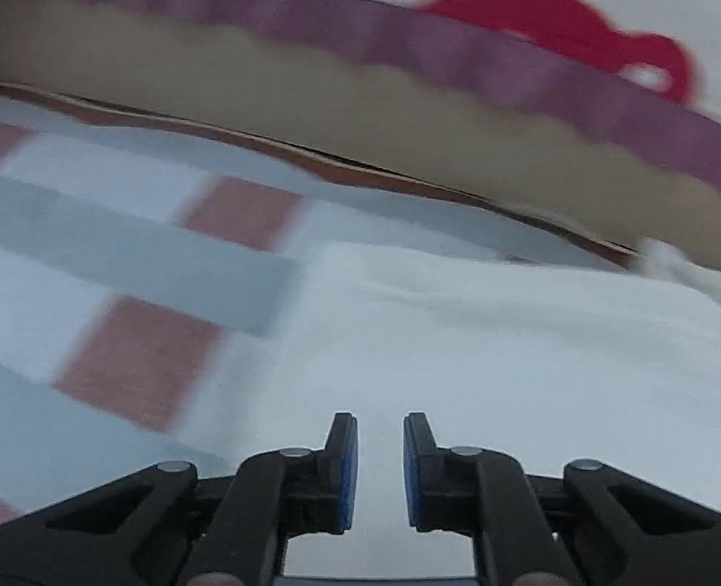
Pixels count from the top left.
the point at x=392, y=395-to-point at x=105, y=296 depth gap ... 2.1 inches
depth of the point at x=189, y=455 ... 9.3 inches
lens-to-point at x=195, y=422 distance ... 9.8 inches
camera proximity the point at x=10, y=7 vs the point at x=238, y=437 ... the point at x=238, y=437
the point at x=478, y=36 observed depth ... 12.7 inches
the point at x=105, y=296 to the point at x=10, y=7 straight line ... 13.3 inches
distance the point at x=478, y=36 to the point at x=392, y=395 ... 9.1 inches
